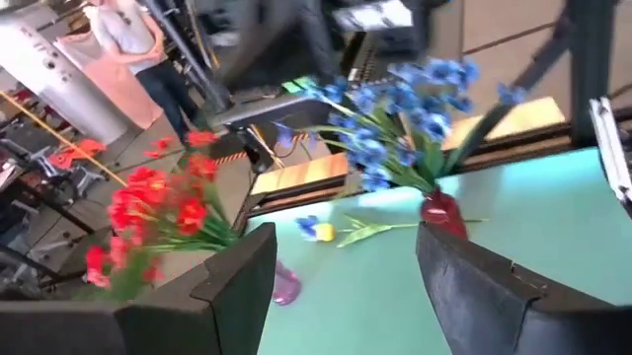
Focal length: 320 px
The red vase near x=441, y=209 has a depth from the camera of 46.7 centimetres.
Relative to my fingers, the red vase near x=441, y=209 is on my right.
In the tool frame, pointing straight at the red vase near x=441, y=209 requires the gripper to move down.
